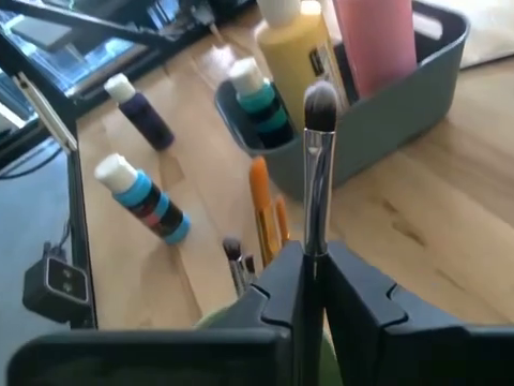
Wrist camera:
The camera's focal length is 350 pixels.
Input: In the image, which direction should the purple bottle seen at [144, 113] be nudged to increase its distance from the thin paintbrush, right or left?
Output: left
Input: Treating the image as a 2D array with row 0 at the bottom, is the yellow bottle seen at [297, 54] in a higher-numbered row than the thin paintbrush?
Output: yes
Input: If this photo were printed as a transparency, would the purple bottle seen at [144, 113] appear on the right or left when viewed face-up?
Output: left
